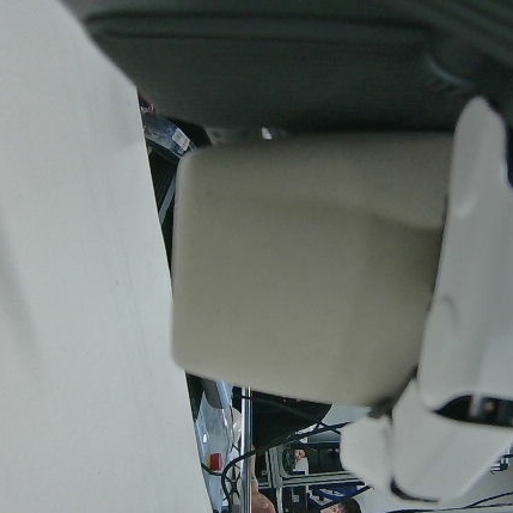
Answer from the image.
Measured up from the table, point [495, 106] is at 17.6 centimeters.
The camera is 15.0 centimeters above the table.
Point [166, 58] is 13.1 centimeters above the table.
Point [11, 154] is 0.0 centimeters above the table.
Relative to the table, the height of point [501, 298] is 17.6 centimeters.
